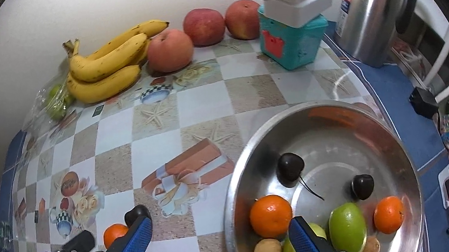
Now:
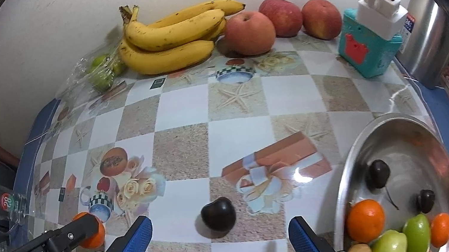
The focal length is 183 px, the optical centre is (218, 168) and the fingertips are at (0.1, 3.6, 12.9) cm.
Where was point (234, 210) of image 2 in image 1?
[151, 215]
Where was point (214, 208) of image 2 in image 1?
[132, 214]
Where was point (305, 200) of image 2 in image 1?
[210, 201]
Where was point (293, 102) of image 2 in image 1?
[201, 111]
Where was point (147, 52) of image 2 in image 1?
[88, 83]
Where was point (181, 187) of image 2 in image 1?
[114, 199]
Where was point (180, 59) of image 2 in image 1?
[112, 86]
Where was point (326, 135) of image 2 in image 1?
[232, 137]
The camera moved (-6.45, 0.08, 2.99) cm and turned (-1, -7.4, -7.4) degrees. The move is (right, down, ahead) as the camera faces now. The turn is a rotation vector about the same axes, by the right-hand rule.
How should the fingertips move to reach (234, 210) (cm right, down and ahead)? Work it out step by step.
In image 1: (151, 215)
Lens distortion: too large to triangulate
Estimated depth ≈ 13.9 cm
Right of the camera = (x − centre x) × depth / focal length = (234 − 218) × 13.9 / 183 = 1.2 cm
Down from the camera = (y − centre y) × depth / focal length = (210 − 168) × 13.9 / 183 = 3.2 cm
Offset = (right, down, depth) − fingertips = (1.2, 3.2, 13.9) − (0.1, 3.6, 12.9) = (1.1, -0.4, 1.0) cm
Would closing now pinch that exact spot? maybe
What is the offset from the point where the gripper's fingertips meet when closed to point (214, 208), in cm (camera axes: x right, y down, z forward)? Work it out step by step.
In image 1: (132, 214)
Lens distortion: too large to triangulate
Estimated depth ≈ 13.7 cm
Right of the camera = (x − centre x) × depth / focal length = (214 − 218) × 13.7 / 183 = -0.3 cm
Down from the camera = (y − centre y) × depth / focal length = (208 − 168) × 13.7 / 183 = 3.0 cm
Offset = (right, down, depth) − fingertips = (-0.3, 3.0, 13.7) − (0.1, 3.6, 12.9) = (-0.4, -0.6, 0.8) cm
Would closing now pinch that exact spot? maybe
